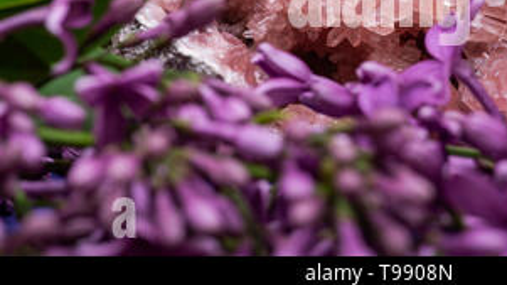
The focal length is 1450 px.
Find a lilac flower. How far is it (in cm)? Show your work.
Location: (184, 19)
Edges: (127, 43), (224, 0)
Size in pixels = sqrt((224 - 127)**2 + (43 - 0)**2) = 106 px
Real size ~ 1.1 cm
Depth = focal length * real size / size in pixels = 1450 * 1.1 / 106 = 15.0 cm
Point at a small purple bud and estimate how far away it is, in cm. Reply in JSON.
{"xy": [169, 218], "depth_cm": 13.6}
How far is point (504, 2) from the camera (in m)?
0.198
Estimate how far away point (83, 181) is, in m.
0.137
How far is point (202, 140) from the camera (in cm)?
14.3
